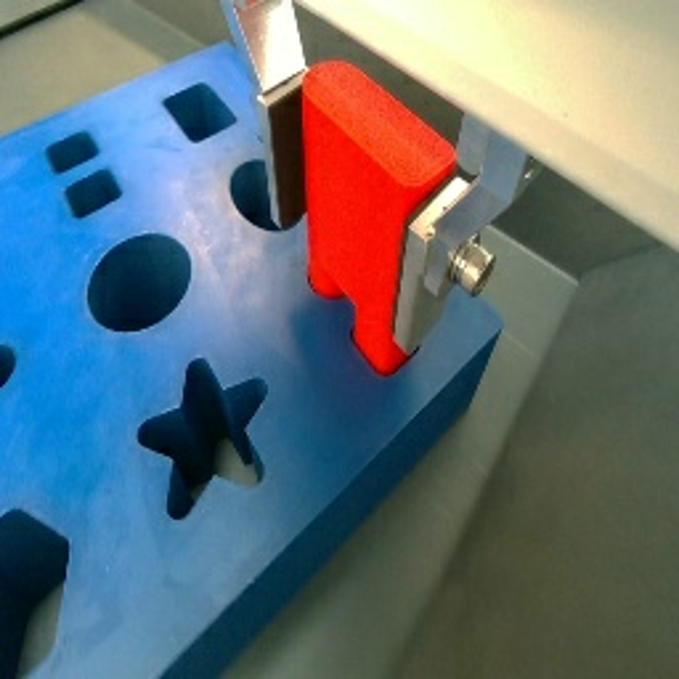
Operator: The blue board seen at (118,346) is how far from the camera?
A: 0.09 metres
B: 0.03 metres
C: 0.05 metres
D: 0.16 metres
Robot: D
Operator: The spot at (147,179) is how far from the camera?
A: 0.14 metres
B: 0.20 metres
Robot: B
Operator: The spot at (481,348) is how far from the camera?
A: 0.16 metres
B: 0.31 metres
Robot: A
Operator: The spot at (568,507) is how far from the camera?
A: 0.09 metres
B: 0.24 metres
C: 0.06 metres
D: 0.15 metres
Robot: D
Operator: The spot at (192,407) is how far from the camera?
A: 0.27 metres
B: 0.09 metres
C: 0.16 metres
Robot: C
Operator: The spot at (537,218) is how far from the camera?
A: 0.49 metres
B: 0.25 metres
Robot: B
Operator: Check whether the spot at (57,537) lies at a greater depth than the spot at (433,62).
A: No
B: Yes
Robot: B
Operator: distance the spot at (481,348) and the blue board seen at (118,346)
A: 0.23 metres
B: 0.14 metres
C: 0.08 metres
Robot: B
